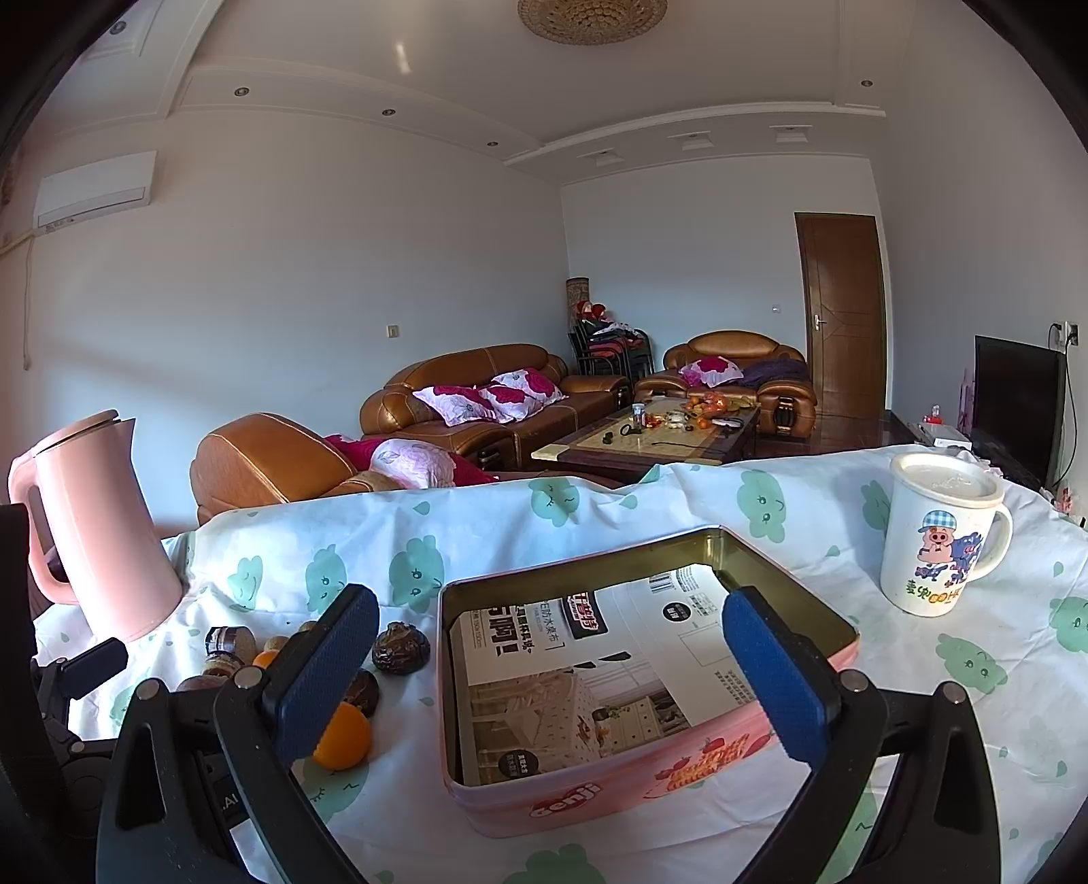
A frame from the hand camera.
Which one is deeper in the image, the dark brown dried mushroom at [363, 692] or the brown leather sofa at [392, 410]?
the brown leather sofa
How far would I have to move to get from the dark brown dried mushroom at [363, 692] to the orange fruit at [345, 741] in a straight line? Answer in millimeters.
43 millimeters
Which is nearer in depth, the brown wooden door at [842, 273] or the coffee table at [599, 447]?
the coffee table
